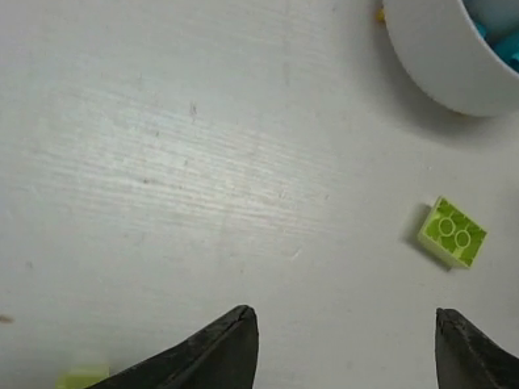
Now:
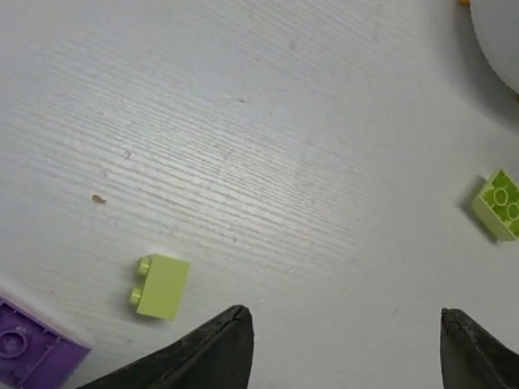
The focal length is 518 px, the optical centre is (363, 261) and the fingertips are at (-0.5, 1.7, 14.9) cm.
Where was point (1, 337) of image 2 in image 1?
out of view
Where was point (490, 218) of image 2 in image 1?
[438, 250]
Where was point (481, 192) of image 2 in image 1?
[426, 222]
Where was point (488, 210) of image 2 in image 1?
[434, 244]
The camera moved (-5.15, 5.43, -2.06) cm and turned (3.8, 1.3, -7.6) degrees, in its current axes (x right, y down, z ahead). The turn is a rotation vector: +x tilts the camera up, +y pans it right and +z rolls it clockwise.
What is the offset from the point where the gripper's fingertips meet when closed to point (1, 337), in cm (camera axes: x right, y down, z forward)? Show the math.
Same point in image 1: out of view, so can't triangulate
Depth by eye ≈ 24.3 cm
Right of the camera ≈ -17.2 cm
Down from the camera ≈ 3.6 cm
From the fingertips = (right, down, depth) − fingertips = (-17.2, 3.6, 24.3) − (-0.5, 1.7, 14.9) = (-16.7, 1.9, 9.4) cm
Between the fingers? no
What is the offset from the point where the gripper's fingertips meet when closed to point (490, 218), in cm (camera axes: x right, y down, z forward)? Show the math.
Same point in image 1: (438, 250)
Lens distortion: small
Without the rotation = (438, 250) rotated by (-3.8, -1.3, 7.6) degrees = (425, 293)
Shift in y = 293 − 218 = 75 px
Pixels from centre = 293 − 261 = 32 px
Depth = (focal length × move down − pixels from centre × move ahead) / shift = (518 × 5.43 − 32 × (-2.06)) / 75 = (2812.74 − (-65.92)) / 75 = 2878.66 / 75 = 38.4 cm
Right of the camera = (x − centre x) × depth / focal length = (490 − 363) × 38.4 / 518 = 9.4 cm
Down from the camera = (y − centre y) × depth / focal length = (218 − 261) × 38.4 / 518 = -3.2 cm
From the fingertips = (right, down, depth) − fingertips = (9.4, -3.2, 38.4) − (-0.5, 1.7, 14.9) = (9.9, -4.9, 23.5) cm
Between the fingers? no
